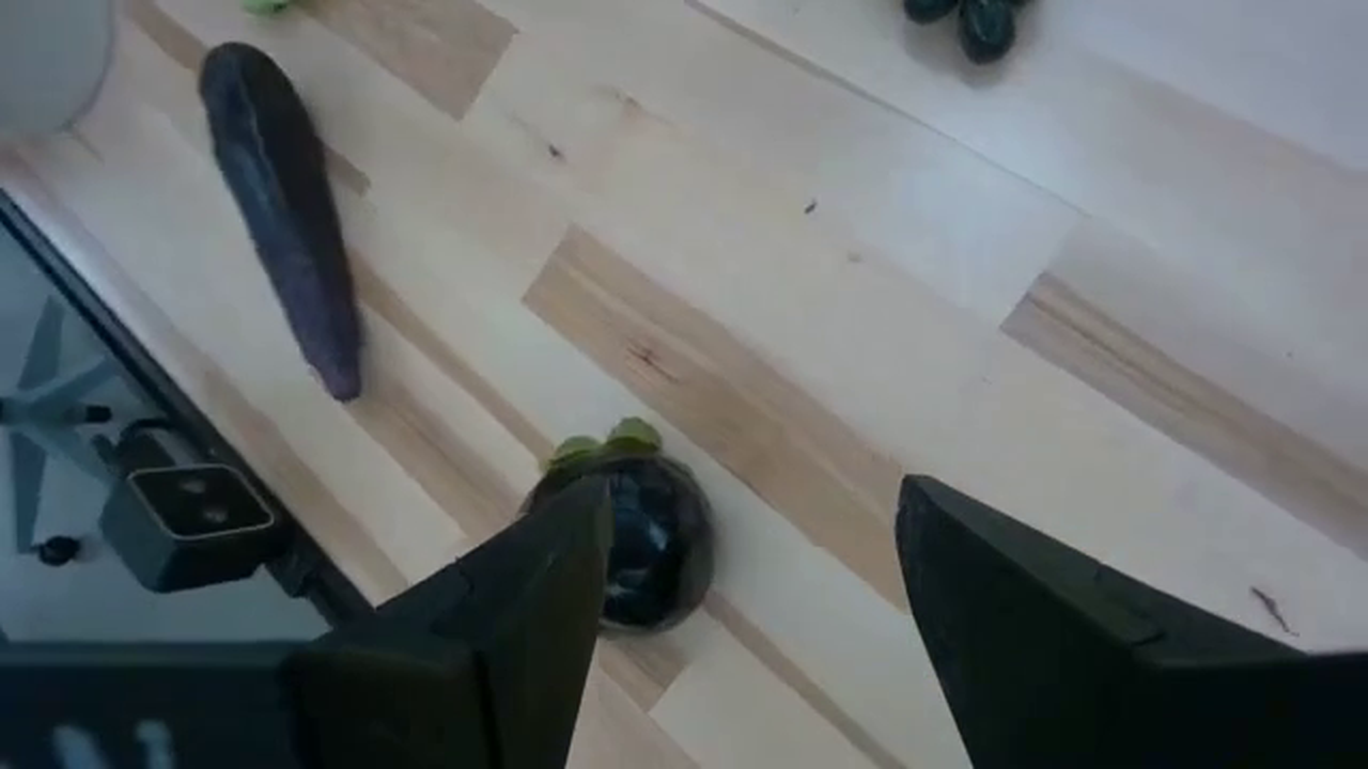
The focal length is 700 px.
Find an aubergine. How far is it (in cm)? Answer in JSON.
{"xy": [268, 148], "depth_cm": 29.1}
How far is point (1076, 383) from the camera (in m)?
0.211
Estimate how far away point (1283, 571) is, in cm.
19.1
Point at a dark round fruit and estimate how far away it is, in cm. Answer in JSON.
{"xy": [980, 45], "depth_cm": 21.5}
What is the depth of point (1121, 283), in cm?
20.9
